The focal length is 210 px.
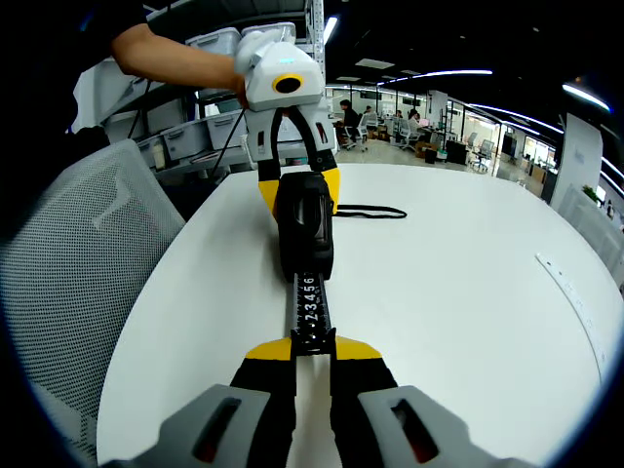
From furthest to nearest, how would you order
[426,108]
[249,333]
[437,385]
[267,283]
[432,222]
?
[426,108]
[432,222]
[267,283]
[249,333]
[437,385]

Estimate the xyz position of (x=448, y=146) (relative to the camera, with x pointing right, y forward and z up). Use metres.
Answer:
(3.031, 3.651, 2.128)

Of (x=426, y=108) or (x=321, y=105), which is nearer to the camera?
(x=321, y=105)

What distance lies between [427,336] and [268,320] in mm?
128

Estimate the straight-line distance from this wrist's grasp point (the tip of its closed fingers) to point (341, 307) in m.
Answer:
0.04

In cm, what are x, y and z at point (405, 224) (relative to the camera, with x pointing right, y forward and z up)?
(12.5, 26.7, 2.1)

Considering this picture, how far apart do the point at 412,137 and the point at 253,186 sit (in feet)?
16.40

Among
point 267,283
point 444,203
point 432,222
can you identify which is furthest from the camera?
point 444,203

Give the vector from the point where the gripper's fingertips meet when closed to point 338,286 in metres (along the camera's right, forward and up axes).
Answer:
(0.017, 0.058, 0.020)

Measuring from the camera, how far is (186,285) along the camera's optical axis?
18.5 cm

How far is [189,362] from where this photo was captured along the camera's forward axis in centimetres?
11.7

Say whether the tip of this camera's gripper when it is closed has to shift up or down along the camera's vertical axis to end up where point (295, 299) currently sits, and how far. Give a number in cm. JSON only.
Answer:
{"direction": "up", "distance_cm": 2.0}

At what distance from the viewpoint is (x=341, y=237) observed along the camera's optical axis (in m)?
0.25

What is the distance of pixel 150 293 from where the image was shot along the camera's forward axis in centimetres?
16.9

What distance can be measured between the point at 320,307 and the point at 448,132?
5.61 metres

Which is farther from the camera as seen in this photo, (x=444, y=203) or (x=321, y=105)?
(x=444, y=203)

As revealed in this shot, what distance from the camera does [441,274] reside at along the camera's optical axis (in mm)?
187

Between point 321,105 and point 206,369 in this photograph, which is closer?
point 206,369

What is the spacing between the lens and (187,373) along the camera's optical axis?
0.354ft

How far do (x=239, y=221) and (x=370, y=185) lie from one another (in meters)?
0.26

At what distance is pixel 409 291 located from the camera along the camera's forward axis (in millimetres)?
173

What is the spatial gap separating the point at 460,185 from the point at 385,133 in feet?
18.19

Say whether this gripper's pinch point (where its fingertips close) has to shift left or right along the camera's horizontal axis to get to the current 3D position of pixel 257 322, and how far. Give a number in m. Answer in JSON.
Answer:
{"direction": "left", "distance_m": 0.050}

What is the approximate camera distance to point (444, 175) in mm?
480

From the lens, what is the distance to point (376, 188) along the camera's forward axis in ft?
1.23

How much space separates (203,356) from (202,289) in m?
0.08

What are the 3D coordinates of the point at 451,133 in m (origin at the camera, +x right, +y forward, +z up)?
(3.398, 3.795, 2.657)
